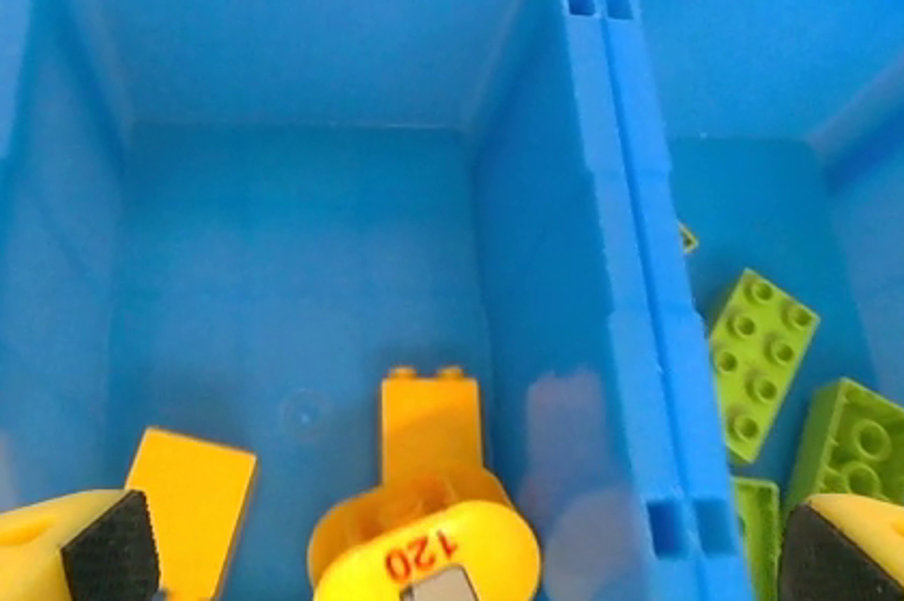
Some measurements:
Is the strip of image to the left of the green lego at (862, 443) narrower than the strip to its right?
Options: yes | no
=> no
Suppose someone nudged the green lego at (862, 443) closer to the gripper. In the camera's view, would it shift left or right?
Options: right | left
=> left
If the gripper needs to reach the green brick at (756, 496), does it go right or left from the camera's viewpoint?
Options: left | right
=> right
